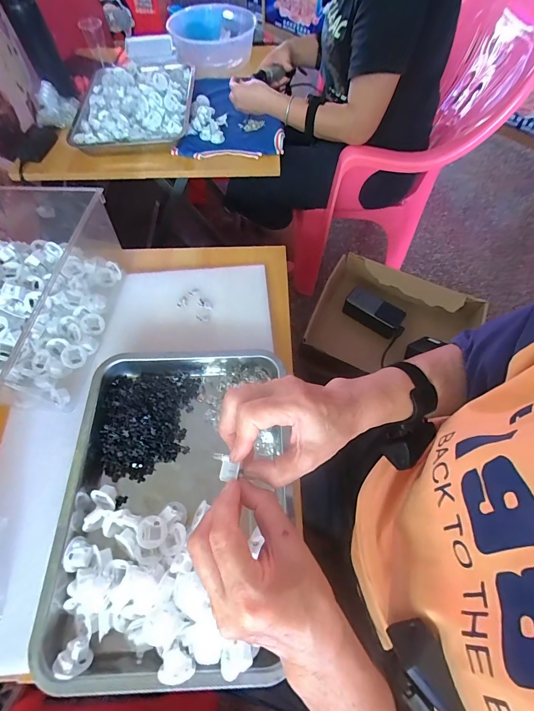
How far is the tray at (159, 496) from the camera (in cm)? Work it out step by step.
Endpoints: (159, 353), (159, 691)
Actual span: about 42.9 cm
Apparent span = 691 - 353 = 338 px
Focal length: about 330 px
Distance = focal length * actual span / apparent span = 330 * 42.9 / 338 = 41.9 cm
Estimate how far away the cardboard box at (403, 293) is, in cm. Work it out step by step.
Endpoints: (334, 266), (485, 320)
Actual span: about 38.3 cm
Apparent span = sqrt((485 - 334)^2 + (320 - 266)^2) = 160 px
Distance = focal length * actual span / apparent span = 330 * 38.3 / 160 = 79.0 cm
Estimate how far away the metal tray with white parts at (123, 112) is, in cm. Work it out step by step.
Endpoints: (76, 112), (190, 112)
Actual span: about 28.4 cm
Apparent span = 190 - 76 = 114 px
Distance = focal length * actual span / apparent span = 330 * 28.4 / 114 = 82.2 cm
